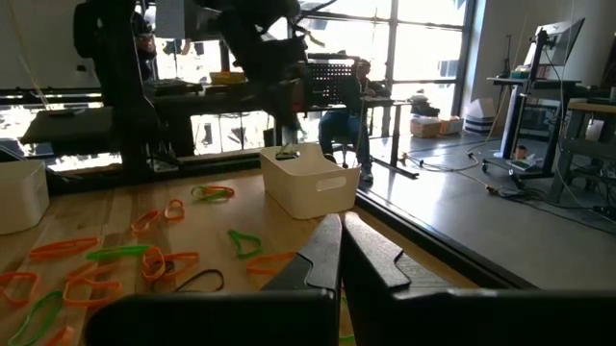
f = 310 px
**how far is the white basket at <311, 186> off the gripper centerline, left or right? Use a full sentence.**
The left-right offset of the white basket at <311, 186> with respect to the end effector is 16 millimetres to the left.

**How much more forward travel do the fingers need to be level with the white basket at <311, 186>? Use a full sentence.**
Along the tool axis, the white basket at <311, 186> sits beyond the tool tip by 367 millimetres.

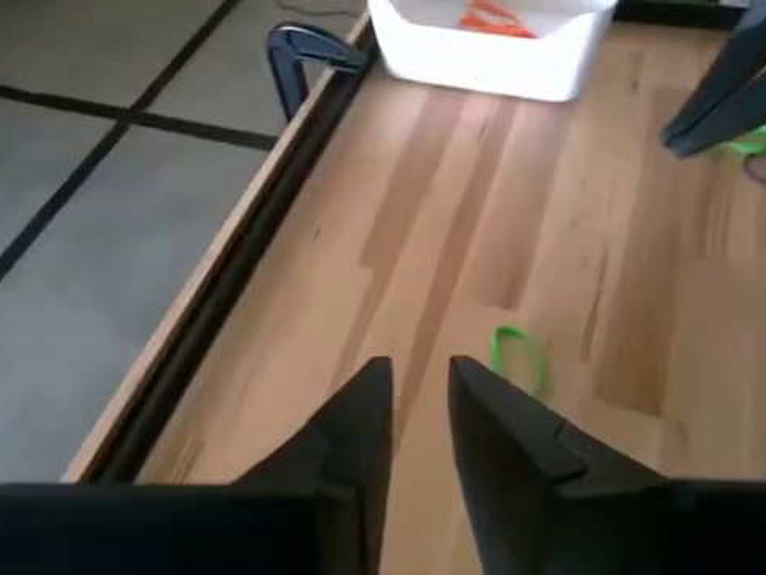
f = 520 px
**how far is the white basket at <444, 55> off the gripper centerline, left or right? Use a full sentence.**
The left-right offset of the white basket with respect to the end effector is 43 millimetres to the right.

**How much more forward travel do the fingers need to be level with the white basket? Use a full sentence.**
Along the tool axis, the white basket sits beyond the tool tip by 368 millimetres.

